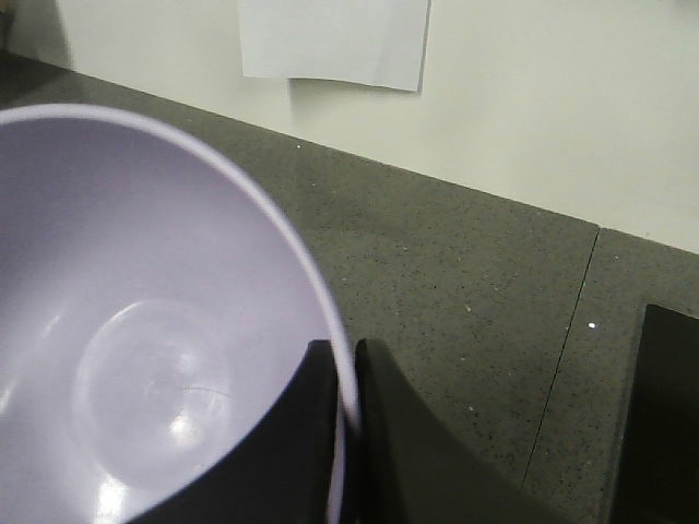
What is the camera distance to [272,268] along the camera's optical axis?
0.447ft

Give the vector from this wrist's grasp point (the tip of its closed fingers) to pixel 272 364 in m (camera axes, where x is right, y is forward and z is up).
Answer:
(-0.019, 0.021, -0.002)

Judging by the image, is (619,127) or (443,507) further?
(619,127)

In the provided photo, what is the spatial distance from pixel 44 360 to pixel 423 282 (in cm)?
44.2

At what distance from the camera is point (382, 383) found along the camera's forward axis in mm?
95

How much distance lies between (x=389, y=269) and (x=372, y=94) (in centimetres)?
23.2

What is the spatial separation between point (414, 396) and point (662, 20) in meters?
0.523

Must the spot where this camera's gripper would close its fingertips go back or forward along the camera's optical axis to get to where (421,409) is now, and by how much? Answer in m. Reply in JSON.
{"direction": "back", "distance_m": 0.033}

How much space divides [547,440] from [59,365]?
1.275ft

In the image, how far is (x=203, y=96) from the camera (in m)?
0.824

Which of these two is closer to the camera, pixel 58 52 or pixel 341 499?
pixel 341 499

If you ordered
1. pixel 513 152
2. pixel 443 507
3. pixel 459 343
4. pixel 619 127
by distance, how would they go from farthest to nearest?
pixel 513 152 → pixel 619 127 → pixel 459 343 → pixel 443 507

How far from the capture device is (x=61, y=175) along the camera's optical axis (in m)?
0.131

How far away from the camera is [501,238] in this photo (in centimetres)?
61.7

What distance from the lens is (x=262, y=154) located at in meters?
0.754

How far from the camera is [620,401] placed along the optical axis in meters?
0.464

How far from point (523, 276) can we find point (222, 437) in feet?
1.565

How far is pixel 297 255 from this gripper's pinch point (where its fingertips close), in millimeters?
29

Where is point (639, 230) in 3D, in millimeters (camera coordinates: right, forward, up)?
(331, 618, 14)

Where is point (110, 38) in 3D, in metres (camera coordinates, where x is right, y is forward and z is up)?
(-0.363, 0.843, 0.315)

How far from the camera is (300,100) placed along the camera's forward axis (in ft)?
2.413

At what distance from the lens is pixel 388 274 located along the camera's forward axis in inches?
22.64

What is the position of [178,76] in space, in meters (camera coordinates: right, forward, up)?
(-0.253, 0.823, 0.251)

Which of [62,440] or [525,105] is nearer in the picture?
[62,440]

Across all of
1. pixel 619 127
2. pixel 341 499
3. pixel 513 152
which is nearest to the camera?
pixel 341 499

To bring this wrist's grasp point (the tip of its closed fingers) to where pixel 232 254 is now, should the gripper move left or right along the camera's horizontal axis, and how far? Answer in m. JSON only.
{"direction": "left", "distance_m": 0.030}

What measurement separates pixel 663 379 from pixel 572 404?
0.292 ft
